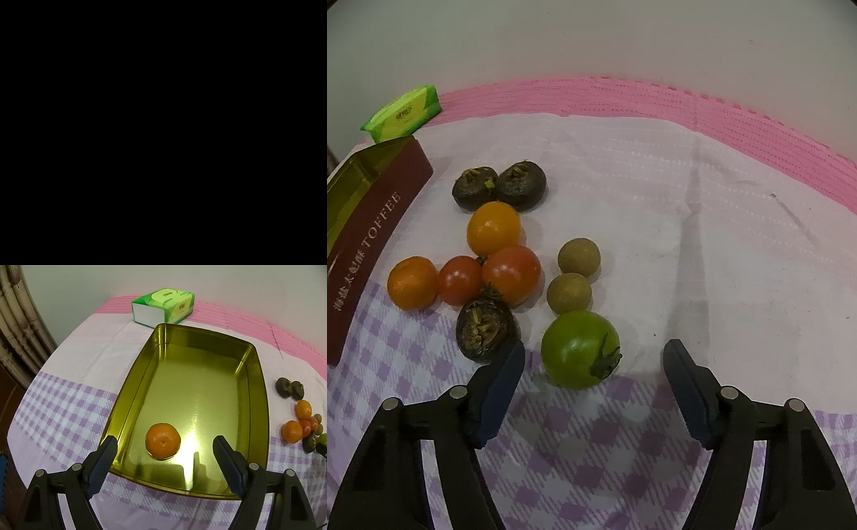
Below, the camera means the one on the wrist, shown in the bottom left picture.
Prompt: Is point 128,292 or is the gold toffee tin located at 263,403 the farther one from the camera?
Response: Point 128,292.

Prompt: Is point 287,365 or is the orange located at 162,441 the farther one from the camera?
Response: Point 287,365.

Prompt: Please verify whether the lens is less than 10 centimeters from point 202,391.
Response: No.

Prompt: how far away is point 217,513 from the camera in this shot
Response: Roughly 12.5 centimeters.

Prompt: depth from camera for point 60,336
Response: Roughly 73.5 centimeters.

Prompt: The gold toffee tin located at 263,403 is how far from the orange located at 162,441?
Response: Roughly 14.6 centimeters.

